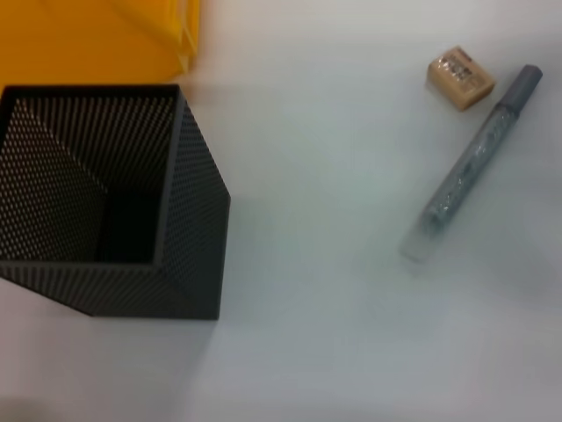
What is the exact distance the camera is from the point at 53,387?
27.6cm

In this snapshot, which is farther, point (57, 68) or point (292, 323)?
point (57, 68)

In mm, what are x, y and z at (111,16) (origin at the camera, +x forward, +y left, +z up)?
(267, 81, 98)

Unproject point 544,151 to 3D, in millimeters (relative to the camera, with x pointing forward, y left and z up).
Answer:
(296, -148, 34)

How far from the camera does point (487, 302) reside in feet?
0.881

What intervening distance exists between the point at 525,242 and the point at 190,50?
20.9 centimetres

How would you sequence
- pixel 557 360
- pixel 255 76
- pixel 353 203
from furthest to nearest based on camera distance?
1. pixel 255 76
2. pixel 353 203
3. pixel 557 360

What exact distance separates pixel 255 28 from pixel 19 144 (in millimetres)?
184

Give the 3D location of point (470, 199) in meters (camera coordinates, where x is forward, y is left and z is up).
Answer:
(0.290, -0.105, 0.008)

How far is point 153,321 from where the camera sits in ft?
0.930

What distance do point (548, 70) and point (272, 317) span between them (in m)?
0.215

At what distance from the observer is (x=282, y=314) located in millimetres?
277

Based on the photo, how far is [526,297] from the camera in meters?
0.268

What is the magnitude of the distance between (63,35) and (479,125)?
0.760 ft

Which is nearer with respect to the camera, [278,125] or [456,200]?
[456,200]

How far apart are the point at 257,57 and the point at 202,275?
0.164m

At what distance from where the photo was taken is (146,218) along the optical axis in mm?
304

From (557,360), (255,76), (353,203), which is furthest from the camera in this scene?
(255,76)

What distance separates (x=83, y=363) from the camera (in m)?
0.279

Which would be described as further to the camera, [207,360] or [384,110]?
[384,110]

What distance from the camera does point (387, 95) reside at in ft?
1.052

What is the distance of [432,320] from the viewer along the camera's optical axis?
26.8 cm

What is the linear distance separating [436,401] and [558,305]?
0.077 m
